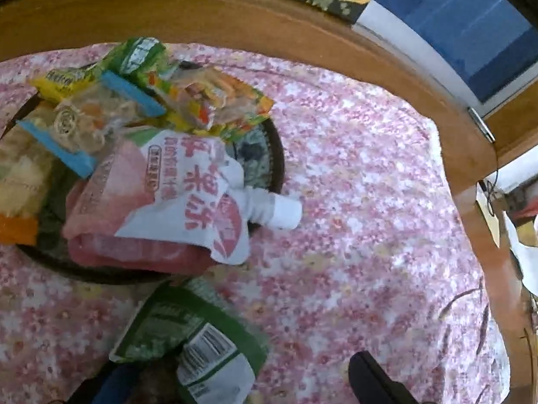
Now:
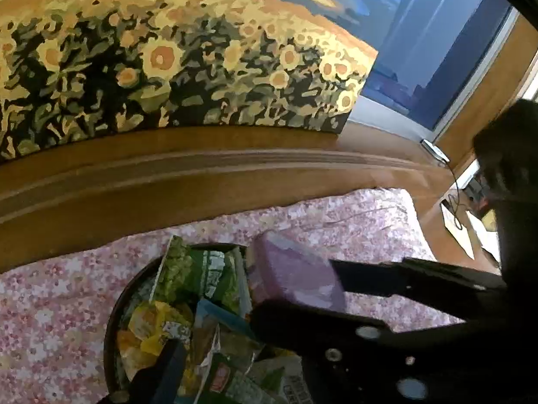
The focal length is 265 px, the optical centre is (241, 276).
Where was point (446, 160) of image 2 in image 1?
[492, 137]
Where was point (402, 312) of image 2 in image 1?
[394, 213]
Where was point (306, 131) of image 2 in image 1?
[308, 5]
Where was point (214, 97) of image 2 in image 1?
out of view
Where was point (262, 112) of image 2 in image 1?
out of view
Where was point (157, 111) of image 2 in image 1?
out of view
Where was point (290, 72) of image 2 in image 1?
out of view
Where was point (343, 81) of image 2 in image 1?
out of view
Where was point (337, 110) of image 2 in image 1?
out of view
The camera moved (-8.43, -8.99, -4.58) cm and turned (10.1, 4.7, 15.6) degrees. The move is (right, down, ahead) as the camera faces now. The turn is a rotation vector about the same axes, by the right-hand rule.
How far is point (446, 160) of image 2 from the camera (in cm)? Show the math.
Match in image 1: (492, 137)
Lens distortion: too large to triangulate
Depth by eye ≈ 48.6 cm
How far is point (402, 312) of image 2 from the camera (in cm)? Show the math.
Match in image 1: (394, 213)
Lens distortion: too large to triangulate
Depth by eye ≈ 25.9 cm
